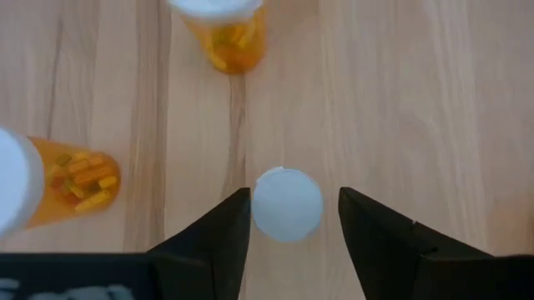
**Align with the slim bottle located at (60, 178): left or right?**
Left.

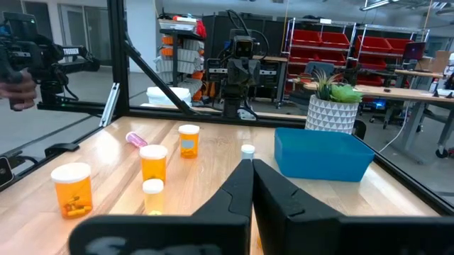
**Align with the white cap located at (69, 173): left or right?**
Left.

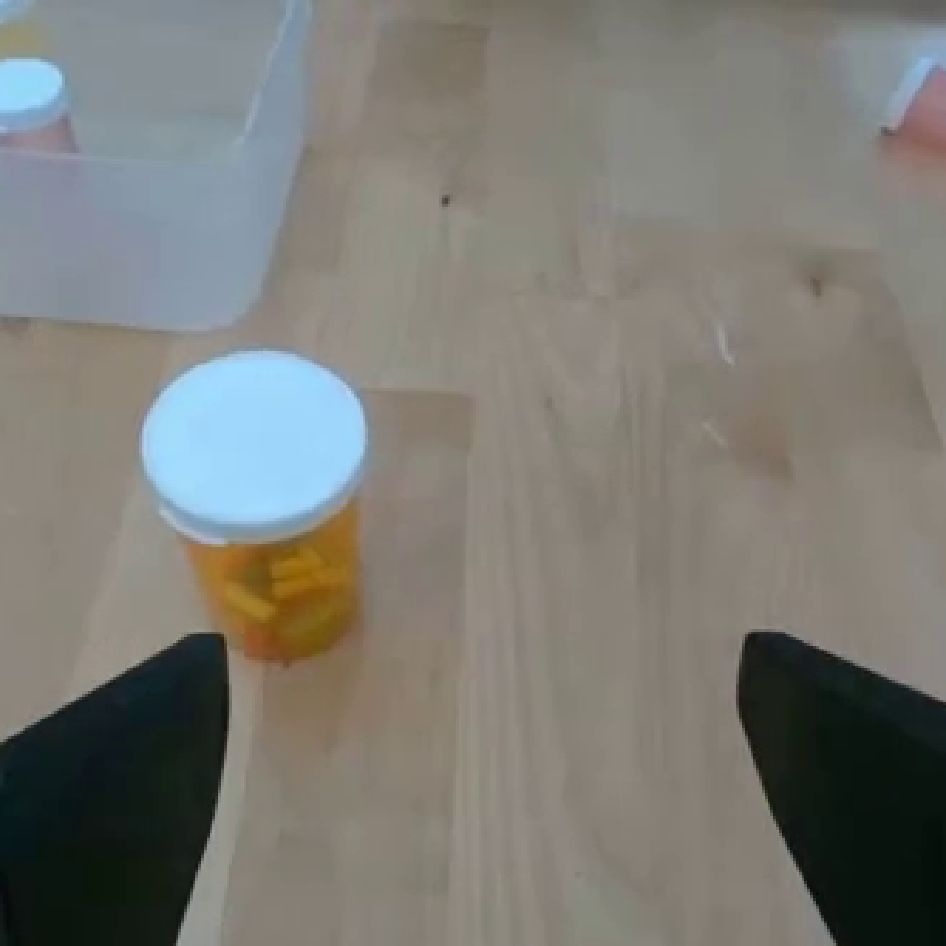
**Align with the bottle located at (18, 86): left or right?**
Left.

